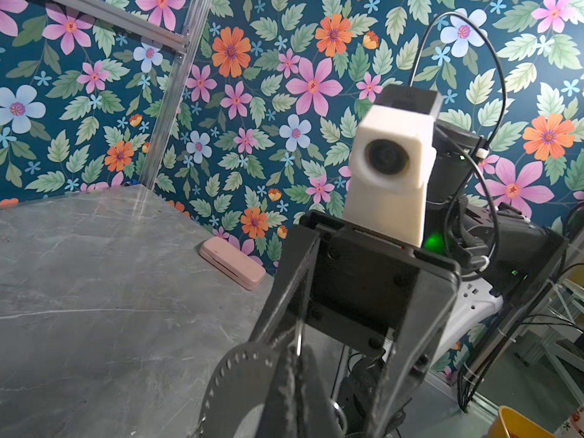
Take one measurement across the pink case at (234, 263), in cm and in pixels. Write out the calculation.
Real size ~ 16.2 cm
Edges: (204, 242), (259, 281)
Size in pixels = sqrt((259 - 204)**2 + (281 - 242)**2) = 67 px
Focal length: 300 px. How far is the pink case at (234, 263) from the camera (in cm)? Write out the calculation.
Depth = focal length * real size / size in pixels = 300 * 16.2 / 67 = 72.5 cm
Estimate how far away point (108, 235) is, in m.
0.645
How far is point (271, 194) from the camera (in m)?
0.830
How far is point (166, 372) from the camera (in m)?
0.453
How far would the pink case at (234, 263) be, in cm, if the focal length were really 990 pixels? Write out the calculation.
Depth = focal length * real size / size in pixels = 990 * 16.2 / 67 = 239.4 cm
